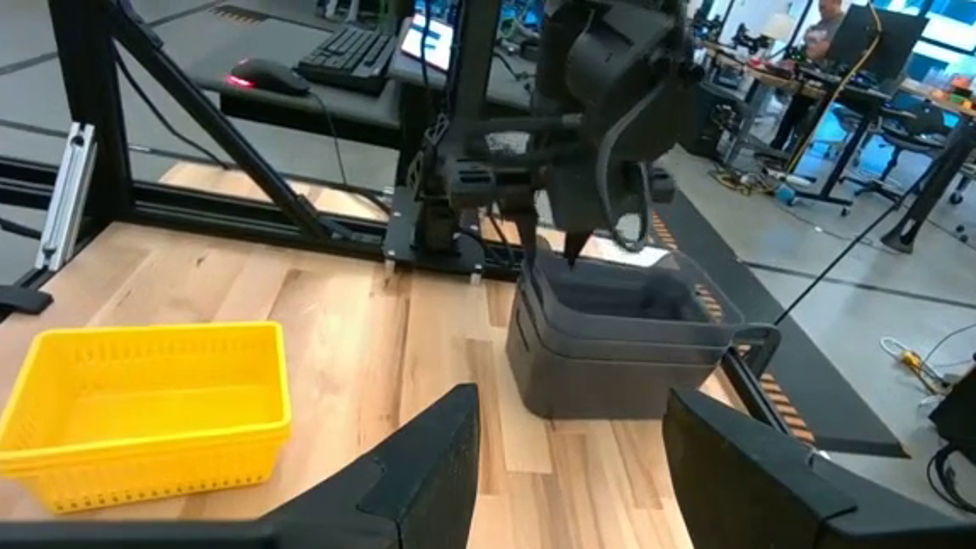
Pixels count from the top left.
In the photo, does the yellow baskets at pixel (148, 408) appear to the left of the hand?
yes
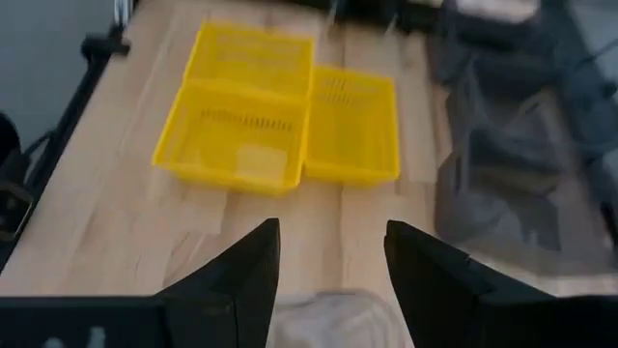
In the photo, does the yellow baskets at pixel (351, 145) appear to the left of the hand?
no
